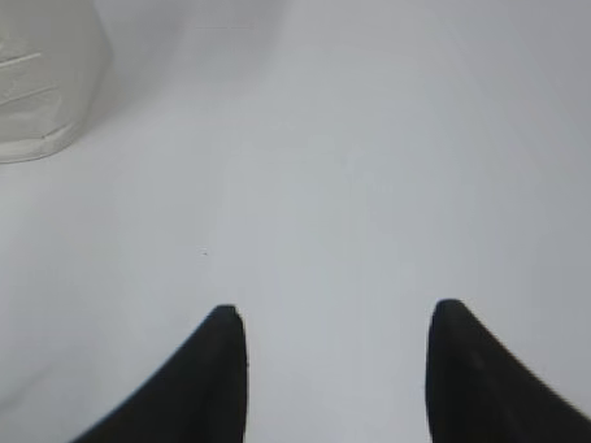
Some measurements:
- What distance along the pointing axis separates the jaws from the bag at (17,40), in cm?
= 27.4
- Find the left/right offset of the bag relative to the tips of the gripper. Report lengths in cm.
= left: 17.4
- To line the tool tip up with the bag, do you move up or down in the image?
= up
